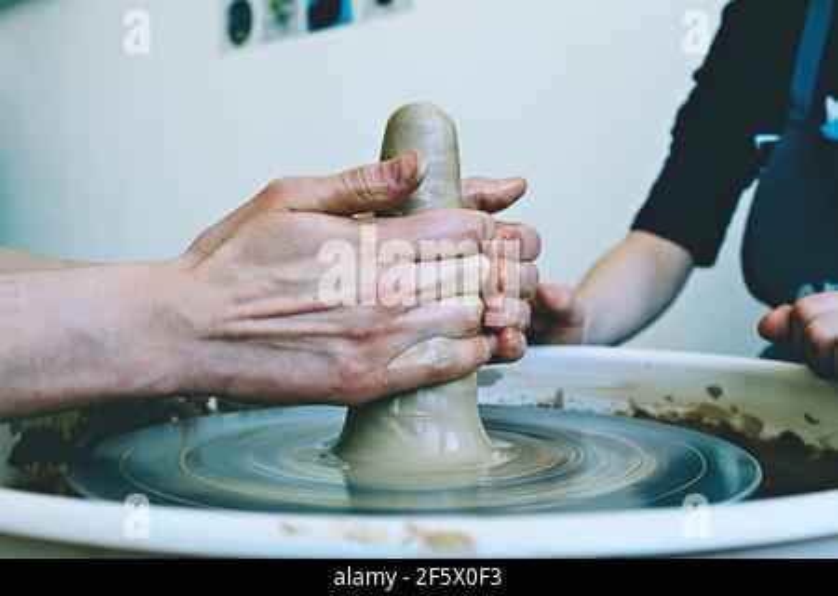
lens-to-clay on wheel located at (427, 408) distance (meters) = 0.664
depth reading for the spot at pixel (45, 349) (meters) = 0.618
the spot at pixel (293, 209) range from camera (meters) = 0.633
